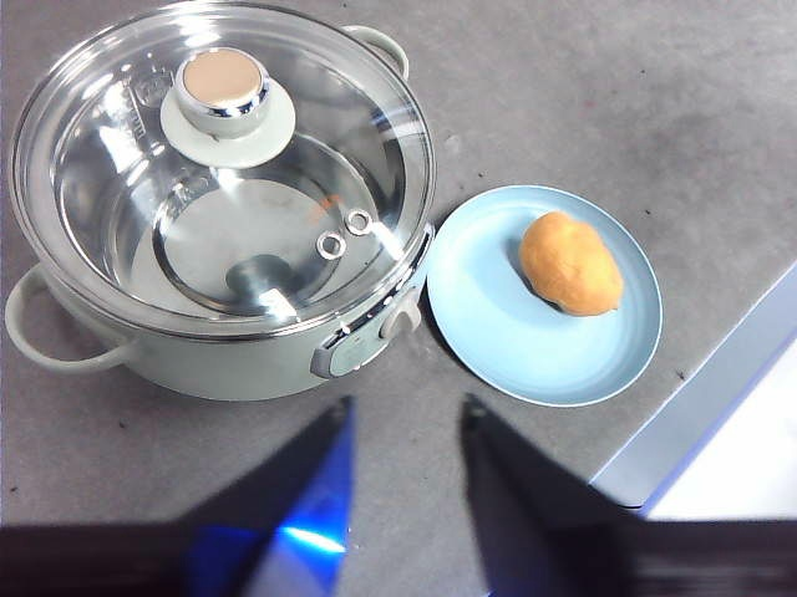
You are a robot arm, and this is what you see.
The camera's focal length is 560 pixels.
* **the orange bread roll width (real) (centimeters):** 6.5
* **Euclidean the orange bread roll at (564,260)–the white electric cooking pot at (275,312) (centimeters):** 23.8
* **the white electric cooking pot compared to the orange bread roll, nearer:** white electric cooking pot
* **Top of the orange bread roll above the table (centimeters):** 6.1
